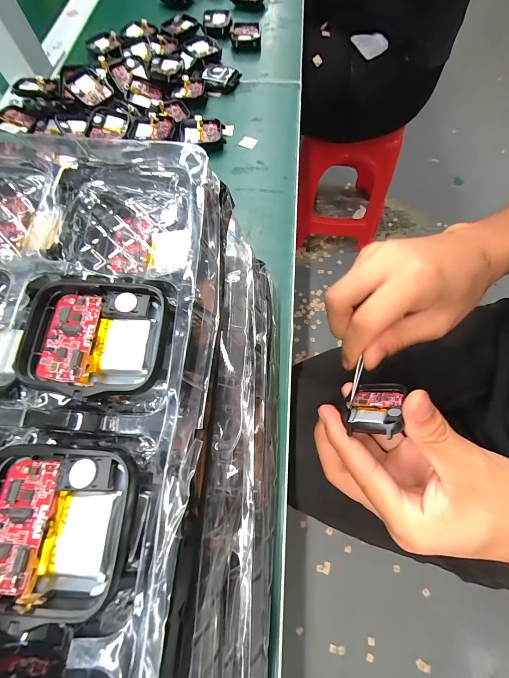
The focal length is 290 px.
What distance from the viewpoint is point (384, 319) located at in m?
0.19

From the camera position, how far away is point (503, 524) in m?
0.15

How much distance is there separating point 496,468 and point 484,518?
27 millimetres

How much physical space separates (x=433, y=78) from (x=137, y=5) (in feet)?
2.17

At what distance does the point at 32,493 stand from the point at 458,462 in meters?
0.19

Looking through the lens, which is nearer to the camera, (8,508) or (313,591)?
(8,508)

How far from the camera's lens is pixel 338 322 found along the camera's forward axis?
0.21 metres

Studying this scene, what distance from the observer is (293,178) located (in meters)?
0.28

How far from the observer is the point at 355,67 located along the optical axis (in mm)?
600

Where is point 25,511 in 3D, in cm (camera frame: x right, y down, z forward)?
(-6.1, 4.6, 7.7)

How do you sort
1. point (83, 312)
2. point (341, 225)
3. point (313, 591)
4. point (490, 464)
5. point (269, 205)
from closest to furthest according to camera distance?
point (83, 312) → point (490, 464) → point (269, 205) → point (313, 591) → point (341, 225)

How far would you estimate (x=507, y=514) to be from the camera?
0.15m

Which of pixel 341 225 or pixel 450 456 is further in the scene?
pixel 341 225

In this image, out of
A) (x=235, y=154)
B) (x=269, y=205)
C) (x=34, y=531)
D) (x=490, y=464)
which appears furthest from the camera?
(x=235, y=154)

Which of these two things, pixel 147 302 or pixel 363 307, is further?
pixel 363 307

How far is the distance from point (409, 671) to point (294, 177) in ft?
3.42

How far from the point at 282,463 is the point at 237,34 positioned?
0.50m

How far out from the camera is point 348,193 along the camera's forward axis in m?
1.35

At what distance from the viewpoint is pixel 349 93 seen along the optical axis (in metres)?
0.67

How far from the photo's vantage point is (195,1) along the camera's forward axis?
405mm

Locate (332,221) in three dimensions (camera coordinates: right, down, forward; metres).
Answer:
(0.287, -0.432, 1.056)

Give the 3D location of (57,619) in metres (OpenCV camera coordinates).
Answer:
(-0.045, 0.064, 0.066)

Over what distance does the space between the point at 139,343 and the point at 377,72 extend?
2.789ft
